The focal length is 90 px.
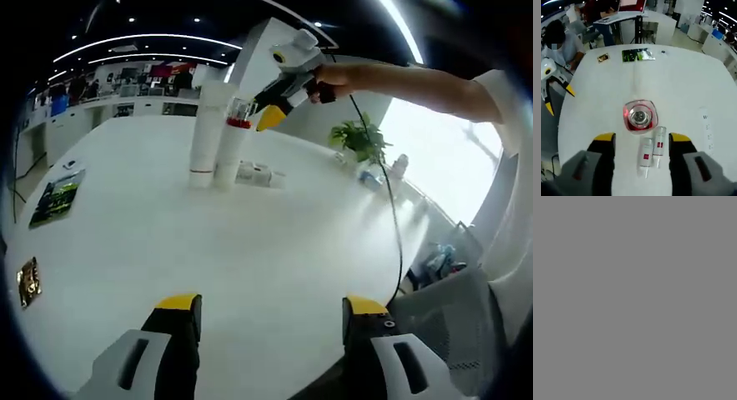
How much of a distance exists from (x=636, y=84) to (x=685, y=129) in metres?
0.24

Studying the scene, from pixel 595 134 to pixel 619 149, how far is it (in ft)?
0.30

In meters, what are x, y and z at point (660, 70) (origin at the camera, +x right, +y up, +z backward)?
(0.096, 0.120, -0.357)

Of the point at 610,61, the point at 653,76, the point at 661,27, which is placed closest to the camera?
the point at 653,76

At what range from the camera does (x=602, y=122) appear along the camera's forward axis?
251 millimetres

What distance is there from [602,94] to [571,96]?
0.16m

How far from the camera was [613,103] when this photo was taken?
28.3 cm

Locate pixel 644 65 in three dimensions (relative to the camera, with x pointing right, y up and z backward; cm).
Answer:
(2.7, 14.8, -37.0)

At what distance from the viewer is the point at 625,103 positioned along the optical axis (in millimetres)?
285

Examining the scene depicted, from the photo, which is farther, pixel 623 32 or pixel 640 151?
pixel 623 32

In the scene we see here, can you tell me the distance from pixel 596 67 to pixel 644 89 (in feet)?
0.90

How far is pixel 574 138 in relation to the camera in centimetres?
21.6

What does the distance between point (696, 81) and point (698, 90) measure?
5.3cm

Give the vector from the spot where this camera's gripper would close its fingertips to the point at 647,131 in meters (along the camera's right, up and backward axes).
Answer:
(0.008, -0.048, -0.114)

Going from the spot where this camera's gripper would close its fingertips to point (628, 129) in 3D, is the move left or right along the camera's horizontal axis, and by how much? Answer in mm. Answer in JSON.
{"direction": "left", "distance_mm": 47}

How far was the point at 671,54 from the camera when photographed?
1.399 feet

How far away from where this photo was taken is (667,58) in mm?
402

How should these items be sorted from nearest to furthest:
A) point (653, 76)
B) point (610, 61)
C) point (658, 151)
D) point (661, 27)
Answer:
point (658, 151), point (653, 76), point (610, 61), point (661, 27)

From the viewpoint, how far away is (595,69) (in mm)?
363

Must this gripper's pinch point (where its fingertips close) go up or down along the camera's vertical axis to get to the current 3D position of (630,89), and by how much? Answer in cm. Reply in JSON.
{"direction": "up", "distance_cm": 8.1}

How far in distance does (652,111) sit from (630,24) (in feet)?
6.01

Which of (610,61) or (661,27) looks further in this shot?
(661,27)

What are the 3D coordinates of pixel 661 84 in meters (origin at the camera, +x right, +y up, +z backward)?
(0.088, 0.053, -0.322)

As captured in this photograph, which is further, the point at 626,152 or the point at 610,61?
the point at 610,61

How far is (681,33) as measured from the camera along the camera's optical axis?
8.734ft

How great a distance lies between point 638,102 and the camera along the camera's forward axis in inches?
11.27

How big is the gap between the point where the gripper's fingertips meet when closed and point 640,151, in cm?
11.3
